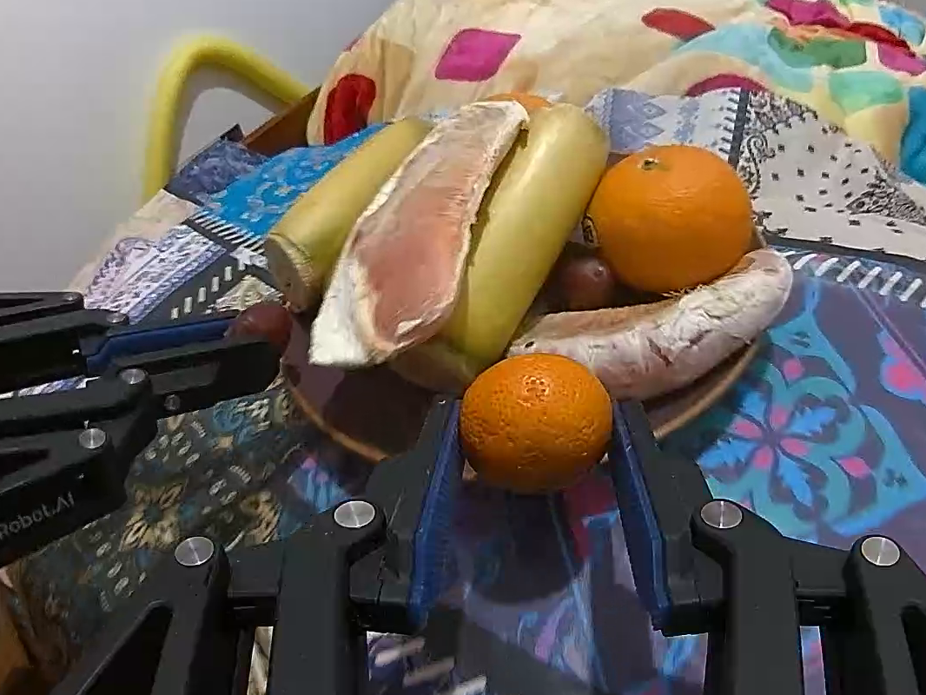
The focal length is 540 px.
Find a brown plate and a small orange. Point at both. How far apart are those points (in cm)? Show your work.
Brown plate: at (708, 395), depth: about 14.4 cm
Small orange: at (536, 421), depth: about 10.3 cm
Gap across the image: about 4.9 cm
Depth gap = 14.4 - 10.3 = 4.1 cm
Distance = sqrt(gap across the image^2 + depth gap^2) = sqrt(4.9^2 + 4.1^2) = 6.4 cm
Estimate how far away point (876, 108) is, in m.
0.39
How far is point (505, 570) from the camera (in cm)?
13.4
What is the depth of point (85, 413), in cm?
9.1
